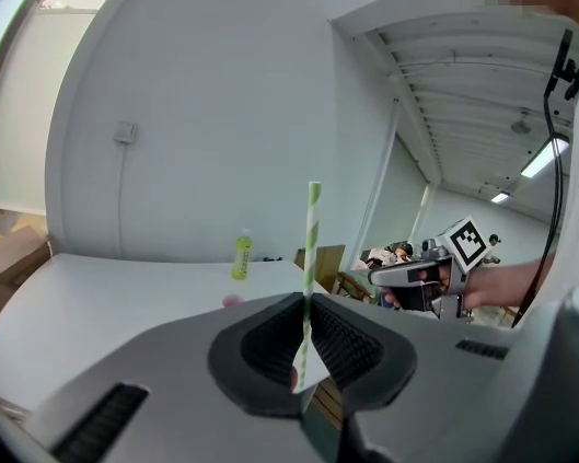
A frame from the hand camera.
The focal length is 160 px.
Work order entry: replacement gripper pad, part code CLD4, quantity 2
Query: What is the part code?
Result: The part code is CLD4.
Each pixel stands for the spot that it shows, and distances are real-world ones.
Query: So how far is the point at column 263, row 111 from the point at column 235, row 221?
Result: About 22.3 inches
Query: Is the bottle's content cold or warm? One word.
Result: Unknown
Query: Of the point at column 232, row 299 and the point at column 192, row 224, which one is farther from the camera?
Result: The point at column 192, row 224
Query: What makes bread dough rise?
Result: Gas produced by yeast
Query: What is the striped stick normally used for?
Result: Sipping drinks, as a straw
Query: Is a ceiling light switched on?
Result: Yes, it's lit
Query: Quick one: depth of the point at column 263, row 111?
Result: About 26.8 inches
